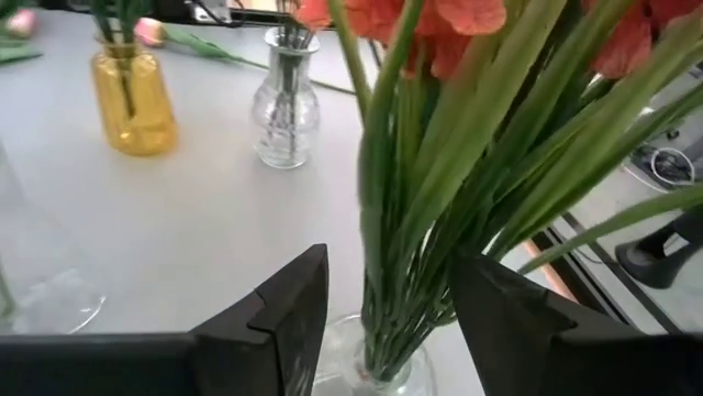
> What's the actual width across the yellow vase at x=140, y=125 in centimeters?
5.8
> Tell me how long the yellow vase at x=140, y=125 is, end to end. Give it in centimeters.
10.4
